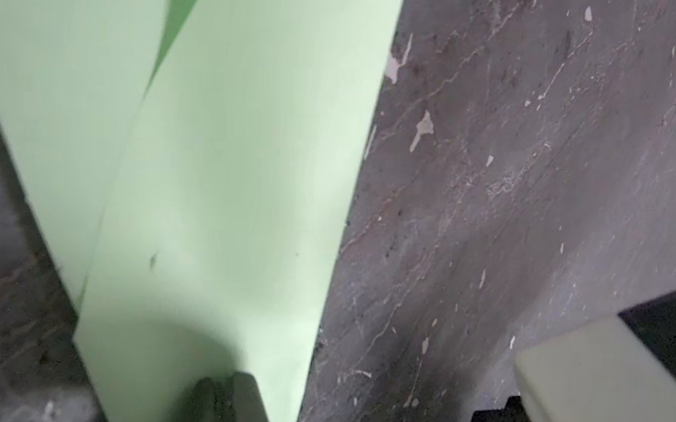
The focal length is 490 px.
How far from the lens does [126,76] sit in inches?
2.46

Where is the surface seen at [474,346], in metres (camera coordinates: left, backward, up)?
(-0.048, -0.210, -0.046)

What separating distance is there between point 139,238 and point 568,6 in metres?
0.17

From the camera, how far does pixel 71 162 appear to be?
0.06 metres

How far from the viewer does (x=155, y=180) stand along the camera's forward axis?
0.235ft

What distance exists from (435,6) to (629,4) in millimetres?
160

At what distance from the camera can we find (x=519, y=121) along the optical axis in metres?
0.18

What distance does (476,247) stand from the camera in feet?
0.60

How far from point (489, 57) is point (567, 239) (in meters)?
0.14

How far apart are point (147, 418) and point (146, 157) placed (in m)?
0.05

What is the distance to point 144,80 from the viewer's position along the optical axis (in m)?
0.06

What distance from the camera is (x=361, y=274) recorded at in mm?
131

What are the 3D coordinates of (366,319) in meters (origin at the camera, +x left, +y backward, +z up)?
(-0.006, -0.140, -0.026)

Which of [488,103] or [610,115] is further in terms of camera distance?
[610,115]

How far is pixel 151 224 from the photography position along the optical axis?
7.4cm

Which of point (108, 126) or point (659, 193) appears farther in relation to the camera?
point (659, 193)

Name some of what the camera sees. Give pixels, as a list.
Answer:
- paper (208, 81)
